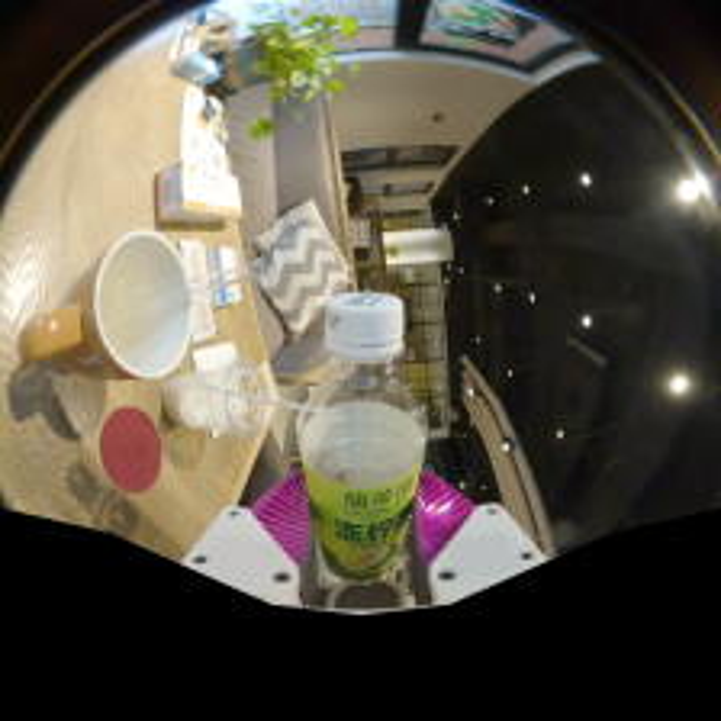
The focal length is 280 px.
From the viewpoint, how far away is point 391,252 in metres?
4.79

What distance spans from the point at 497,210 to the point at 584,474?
3873mm

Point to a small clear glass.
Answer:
(220, 400)

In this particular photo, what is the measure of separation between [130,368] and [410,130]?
334.9cm

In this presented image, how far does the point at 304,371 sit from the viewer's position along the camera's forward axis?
1086mm

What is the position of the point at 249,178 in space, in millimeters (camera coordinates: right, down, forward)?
(-457, -730, 895)

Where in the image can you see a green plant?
(300,53)

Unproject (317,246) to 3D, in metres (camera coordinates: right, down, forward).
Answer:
(-0.198, -0.493, 1.152)

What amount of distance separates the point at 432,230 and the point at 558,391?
362.9 cm

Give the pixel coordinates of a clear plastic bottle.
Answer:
(365,452)

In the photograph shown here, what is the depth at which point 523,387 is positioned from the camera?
362.1 cm

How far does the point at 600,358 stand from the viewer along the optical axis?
6.412 ft

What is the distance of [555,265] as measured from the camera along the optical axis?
2.51 m

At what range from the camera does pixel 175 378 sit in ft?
0.95

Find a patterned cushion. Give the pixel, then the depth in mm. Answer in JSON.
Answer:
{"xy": [307, 259], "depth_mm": 1119}

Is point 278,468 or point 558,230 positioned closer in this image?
point 278,468

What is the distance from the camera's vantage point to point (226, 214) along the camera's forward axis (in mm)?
340

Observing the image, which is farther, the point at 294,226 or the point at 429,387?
the point at 429,387

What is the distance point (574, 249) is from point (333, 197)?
8.196 ft

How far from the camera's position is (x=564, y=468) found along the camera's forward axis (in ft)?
8.02

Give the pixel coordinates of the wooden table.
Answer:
(98,226)

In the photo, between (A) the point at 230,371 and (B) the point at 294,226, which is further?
(B) the point at 294,226

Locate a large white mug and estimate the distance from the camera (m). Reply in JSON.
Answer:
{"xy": [143, 304], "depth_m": 0.152}
